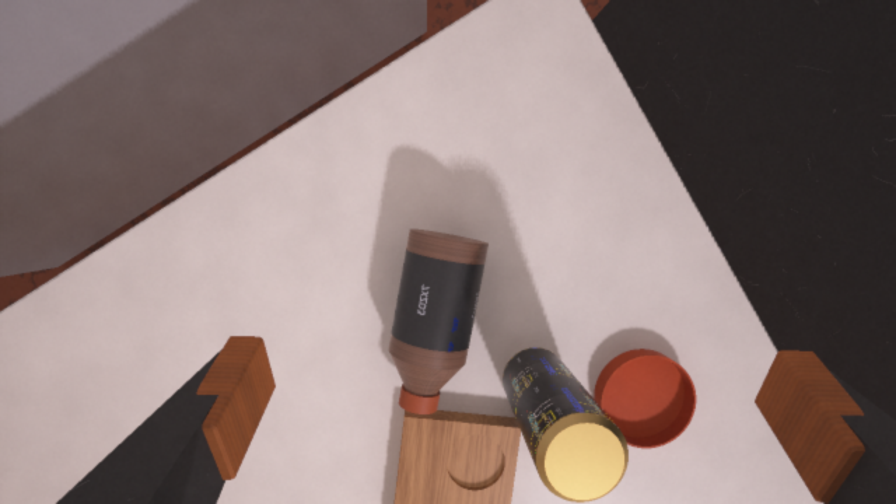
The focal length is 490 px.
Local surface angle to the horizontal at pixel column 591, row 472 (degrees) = 0
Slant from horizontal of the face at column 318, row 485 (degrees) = 0
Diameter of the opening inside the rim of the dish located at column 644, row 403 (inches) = 3
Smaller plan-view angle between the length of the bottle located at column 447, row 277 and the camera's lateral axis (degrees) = 80
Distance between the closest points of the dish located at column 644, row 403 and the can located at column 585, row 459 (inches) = 1
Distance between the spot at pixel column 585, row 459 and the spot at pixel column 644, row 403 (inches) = 6
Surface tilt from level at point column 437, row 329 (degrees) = 4
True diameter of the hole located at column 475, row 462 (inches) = 2
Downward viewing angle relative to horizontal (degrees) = 84
